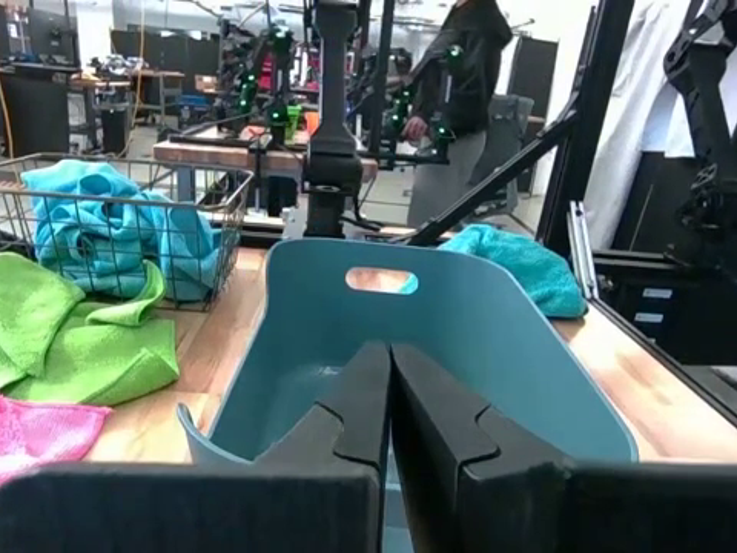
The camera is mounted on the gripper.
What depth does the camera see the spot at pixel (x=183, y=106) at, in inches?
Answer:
It's about 204.0 in away.
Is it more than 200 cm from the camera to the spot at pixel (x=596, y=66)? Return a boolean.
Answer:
false
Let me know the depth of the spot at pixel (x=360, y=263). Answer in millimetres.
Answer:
Roughly 423 mm from the viewpoint.
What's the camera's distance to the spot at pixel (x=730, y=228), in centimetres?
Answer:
Close to 79.8 cm.
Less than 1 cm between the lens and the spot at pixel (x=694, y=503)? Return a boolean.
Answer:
false
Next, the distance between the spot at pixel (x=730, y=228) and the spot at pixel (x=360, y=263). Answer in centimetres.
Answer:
They're about 68.9 cm apart.
